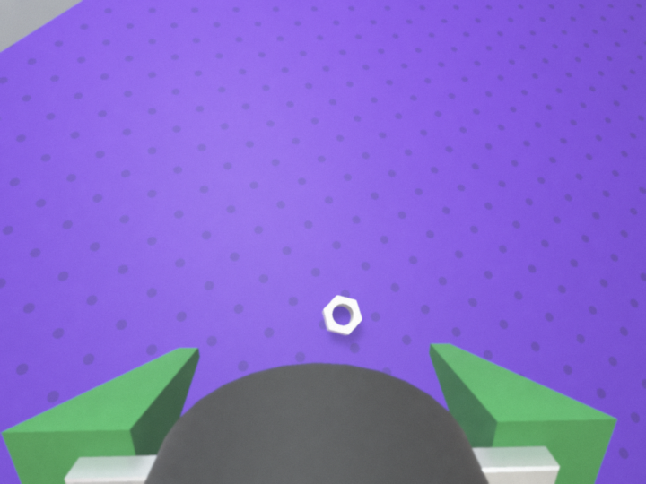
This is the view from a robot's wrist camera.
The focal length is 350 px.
What planar nudge makes the fingers point straight at the point at (485, 82)?
=> Right: 5.5 in, then up: 4.3 in.
Operator question: how far should I jog the arm left/right and up/down to center on the point at (286, 361)?
=> Left: 0.6 in, then down: 1.9 in.
How far must the fingertips go to be at the nut?
=> 3.0 in.
lateral offset of the point at (160, 34) from the gripper fingers?
=> Left: 4.5 in.
